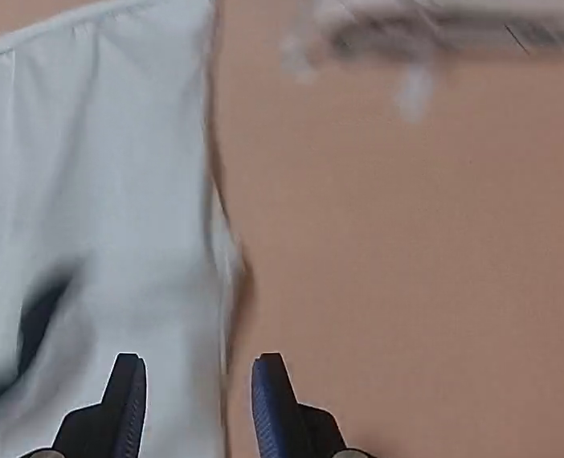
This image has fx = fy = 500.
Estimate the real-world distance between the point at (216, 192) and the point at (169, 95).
95 mm

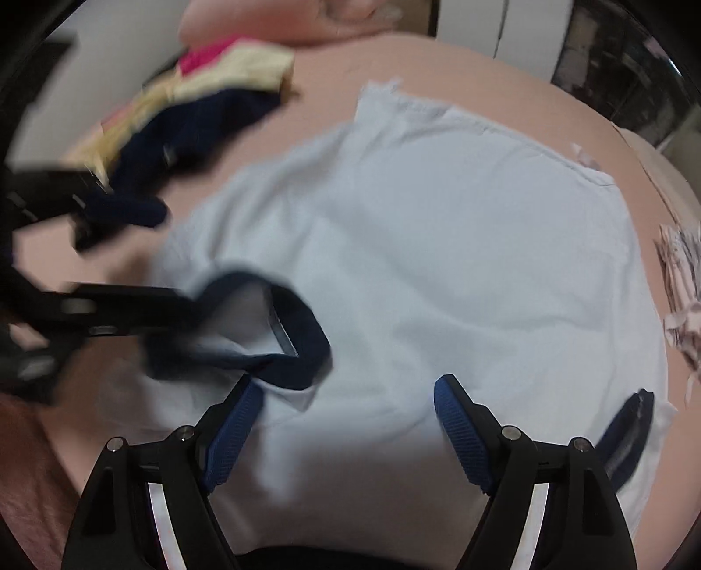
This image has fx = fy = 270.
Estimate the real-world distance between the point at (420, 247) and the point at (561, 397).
142 mm

